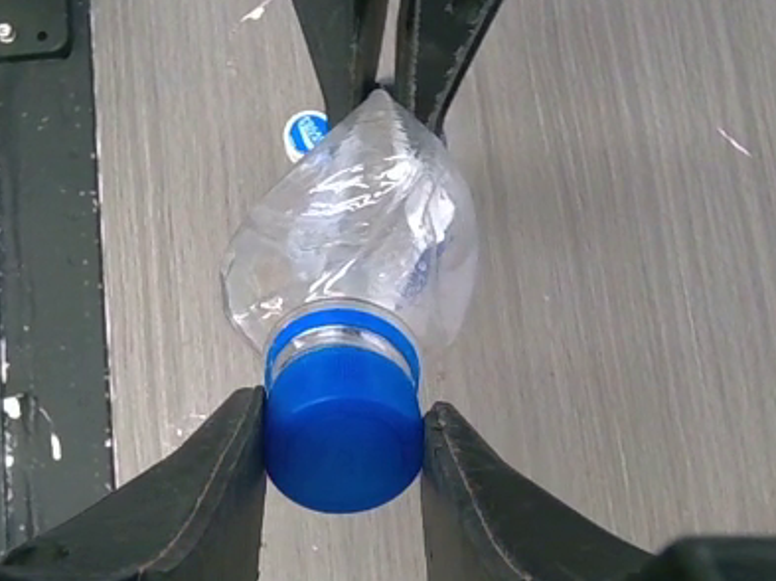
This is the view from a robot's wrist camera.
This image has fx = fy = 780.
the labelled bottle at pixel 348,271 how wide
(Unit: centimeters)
5.8 cm

